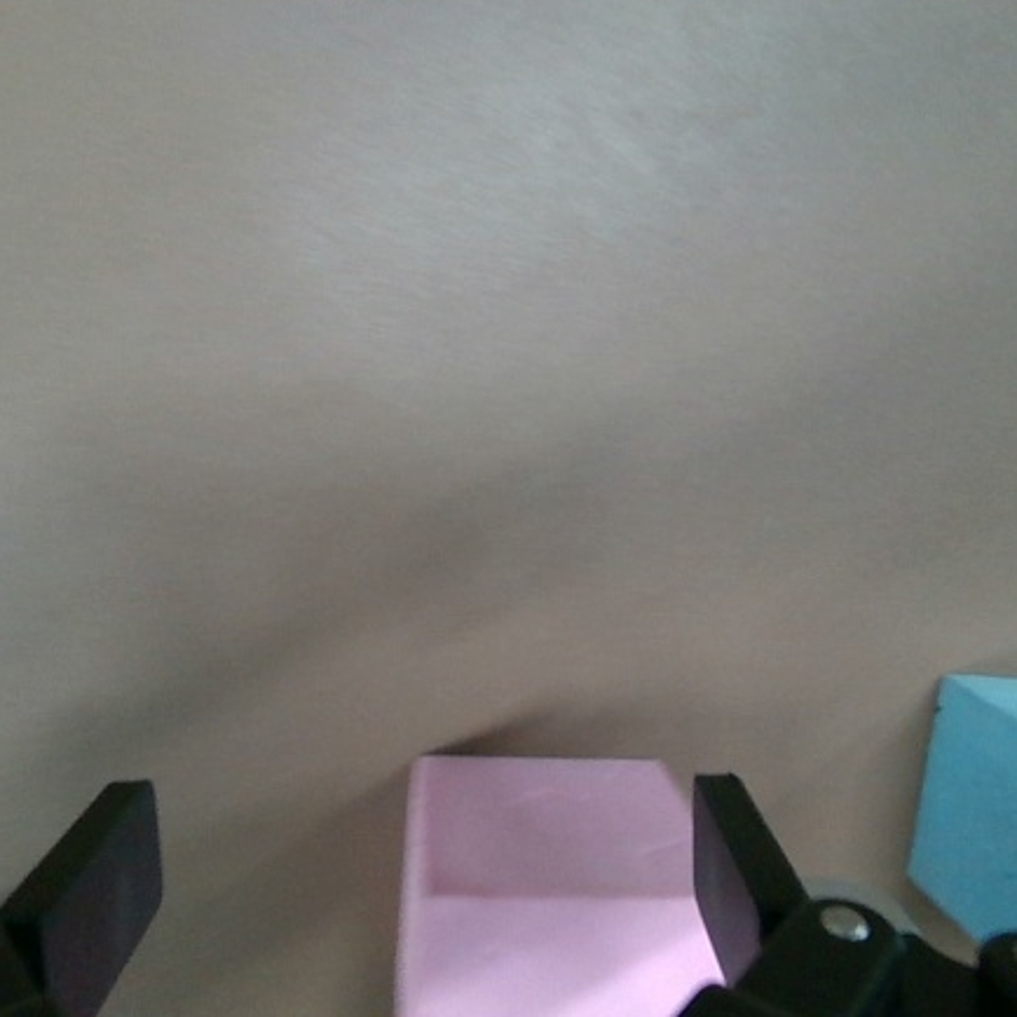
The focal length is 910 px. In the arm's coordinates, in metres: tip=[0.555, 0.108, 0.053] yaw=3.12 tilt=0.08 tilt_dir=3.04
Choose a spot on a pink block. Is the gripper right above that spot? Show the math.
Pink block: pixel (547, 865)
Going straight down, the gripper lands at: (423, 672)
Offset right in the image ≈ 0.025 m
Offset up in the image ≈ -0.025 m
Image right, in the arm's axes = (cos(yaw), sin(yaw)) = (cos(3.12), sin(3.12)) = (-1.000, 0.022)
Image up, in the arm's axes = (-sin(yaw), cos(yaw)) = (-0.022, -1.000)
Move = offset right · image right + offset up · image up = 0.025 · (-1.000, 0.022) + (-0.025) · (-0.022, -1.000) = (-0.024, 0.026) m
New position = tip + move = (0.555, 0.108) + (-0.024, 0.026) = (0.531, 0.134) m
Length of the move = √((-0.024)² + 0.026²) = 0.035 m
Lined up (within 0.02 m)? 0.035 ≥ 0.02, so no
